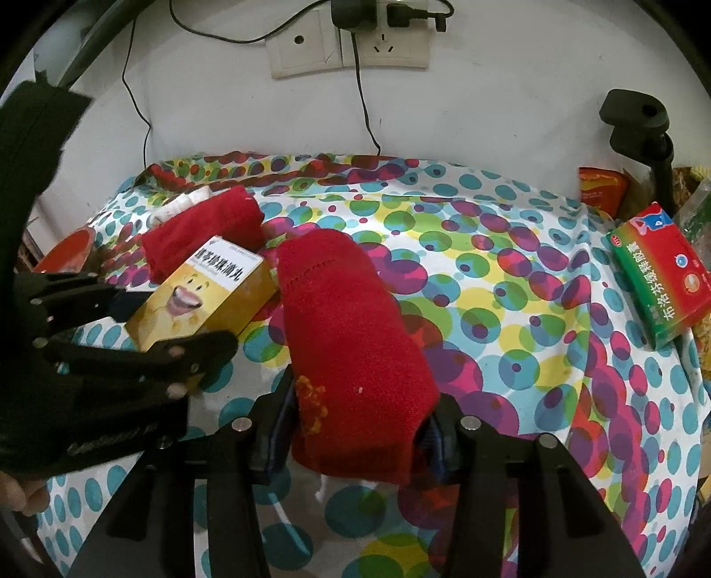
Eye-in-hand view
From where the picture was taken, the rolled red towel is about 9.1cm away.
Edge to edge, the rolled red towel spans 4.7cm.
